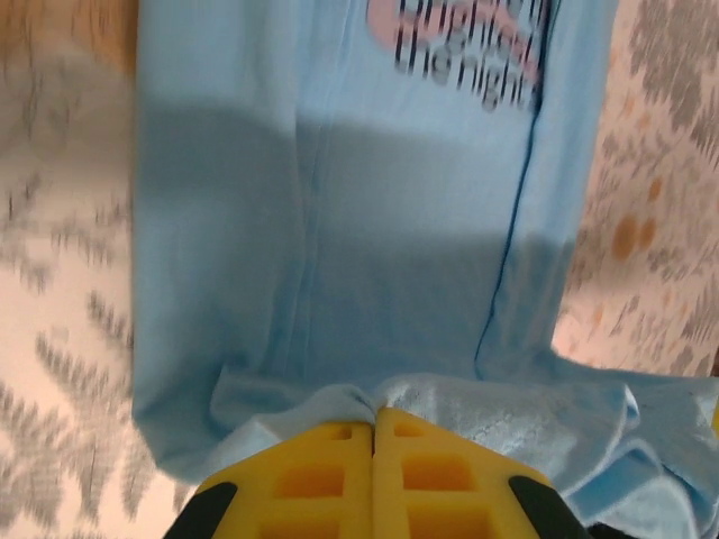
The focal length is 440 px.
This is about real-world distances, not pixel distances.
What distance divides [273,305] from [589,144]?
22.8cm

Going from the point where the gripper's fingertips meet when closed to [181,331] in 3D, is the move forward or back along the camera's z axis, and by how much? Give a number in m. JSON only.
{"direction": "forward", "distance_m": 0.068}

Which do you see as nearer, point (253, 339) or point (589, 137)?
point (253, 339)

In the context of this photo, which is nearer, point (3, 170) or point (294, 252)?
point (3, 170)

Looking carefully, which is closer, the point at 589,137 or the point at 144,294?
the point at 144,294

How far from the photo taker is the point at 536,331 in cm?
28.8

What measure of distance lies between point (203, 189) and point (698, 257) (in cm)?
52.0

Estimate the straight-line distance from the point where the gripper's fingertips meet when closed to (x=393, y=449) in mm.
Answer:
23

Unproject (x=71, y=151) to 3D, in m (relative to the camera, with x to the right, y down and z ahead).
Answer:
(-0.089, -0.036, 0.132)

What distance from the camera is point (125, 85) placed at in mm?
136

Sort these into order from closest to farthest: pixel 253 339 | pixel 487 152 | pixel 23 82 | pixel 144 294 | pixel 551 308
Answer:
pixel 23 82, pixel 144 294, pixel 253 339, pixel 487 152, pixel 551 308

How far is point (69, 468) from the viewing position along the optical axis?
15.4cm

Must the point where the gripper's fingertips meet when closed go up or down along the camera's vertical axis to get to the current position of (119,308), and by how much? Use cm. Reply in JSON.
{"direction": "up", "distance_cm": 2.1}

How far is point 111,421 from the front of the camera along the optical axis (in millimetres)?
158

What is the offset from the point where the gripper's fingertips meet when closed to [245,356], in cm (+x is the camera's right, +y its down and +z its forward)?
(-5.0, 0.1, 8.5)

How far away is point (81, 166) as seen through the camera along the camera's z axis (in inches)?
5.31

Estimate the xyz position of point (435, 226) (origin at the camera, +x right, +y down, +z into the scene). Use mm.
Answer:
(38, -23, 229)

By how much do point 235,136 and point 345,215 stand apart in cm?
6.0

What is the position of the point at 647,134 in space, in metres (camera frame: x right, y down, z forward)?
(0.222, -0.106, 0.338)

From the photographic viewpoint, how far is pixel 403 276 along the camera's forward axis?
0.735 feet

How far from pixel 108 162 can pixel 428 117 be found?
13.8 centimetres

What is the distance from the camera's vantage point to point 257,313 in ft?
0.586

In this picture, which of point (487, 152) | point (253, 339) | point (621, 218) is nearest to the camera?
point (253, 339)

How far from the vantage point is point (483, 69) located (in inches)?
8.68

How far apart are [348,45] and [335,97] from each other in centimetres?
2.1

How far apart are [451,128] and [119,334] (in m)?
0.173

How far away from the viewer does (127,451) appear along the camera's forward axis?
0.164 m
